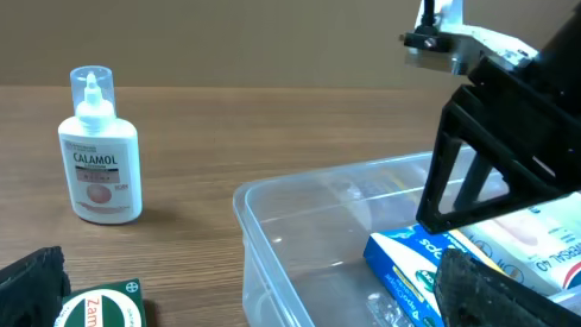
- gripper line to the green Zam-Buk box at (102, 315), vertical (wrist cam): Down: 13.5 centimetres.
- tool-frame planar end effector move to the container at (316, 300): Right: 4.9 centimetres; down: 17.3 centimetres.
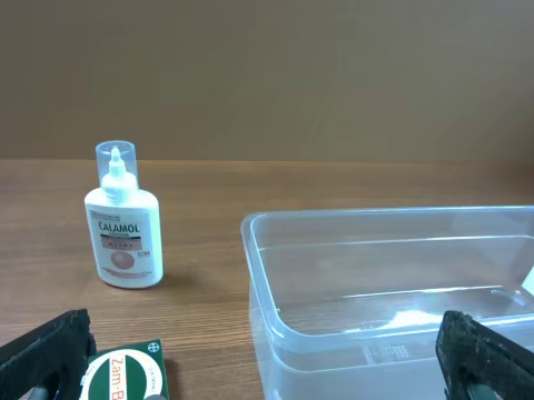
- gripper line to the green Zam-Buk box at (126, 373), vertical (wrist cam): Down: 13.5 centimetres.
